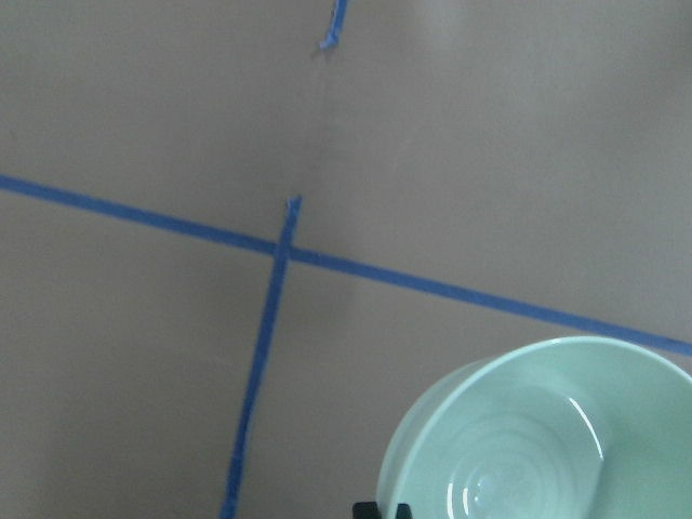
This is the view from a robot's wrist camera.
Query: What's the depth to the spot at 448,212?
Options: 37.0 cm | 56.1 cm
Result: 37.0 cm
Query: Which of the two, the spot at 25,397 or the spot at 616,290, is further from the camera?
Options: the spot at 616,290 | the spot at 25,397
Result: the spot at 616,290
Query: Tell me the distance from the viewpoint to the spot at 332,473.
Options: 33.2 cm | 72.5 cm
Result: 33.2 cm
Query: Tell me how far into the scene the spot at 408,105 sits, measured from the camera.
Options: 21.9 cm | 38.0 cm
Result: 38.0 cm
Query: What's the camera's distance to the spot at 579,304?
Options: 54.8 cm | 37.2 cm | 25.3 cm
Result: 37.2 cm
Query: I'd like the distance from the camera to the spot at 295,62.
Options: 37.4 cm | 79.5 cm
Result: 37.4 cm
